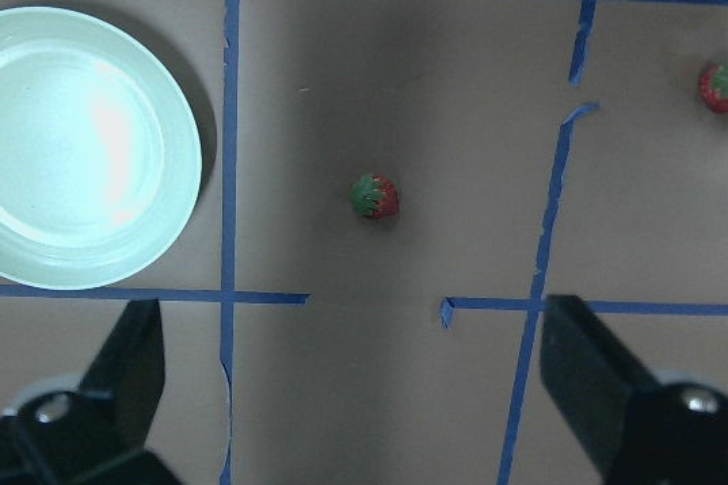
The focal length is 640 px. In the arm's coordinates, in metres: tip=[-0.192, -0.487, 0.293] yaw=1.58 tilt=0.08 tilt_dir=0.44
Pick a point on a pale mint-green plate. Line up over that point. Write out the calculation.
Pale mint-green plate: pixel (52, 142)
Spot straight below the gripper: (316, 99)
Offset right in the picture ≈ -0.184 m
Offset up in the picture ≈ -0.025 m
Picture right, in the arm's axes = (cos(yaw), sin(yaw)) = (cos(1.58), sin(1.58)) = (-0.009, 1.000)
Picture up, in the arm's axes = (-sin(yaw), cos(yaw)) = (-1.000, -0.009)
Move = offset right × picture right + offset up × picture up = -0.184 × (-0.009, 1.000) + (-0.025) × (-1.000, -0.009) = (0.027, -0.184) m
New position = tip + move = (-0.192, -0.487) + (0.027, -0.184) = (-0.165, -0.671) m
Distance to move = √(0.027² + (-0.184)²) = 0.186 m
Lined up to begin with (within 0.02 m)? 0.186 ≥ 0.02, so no
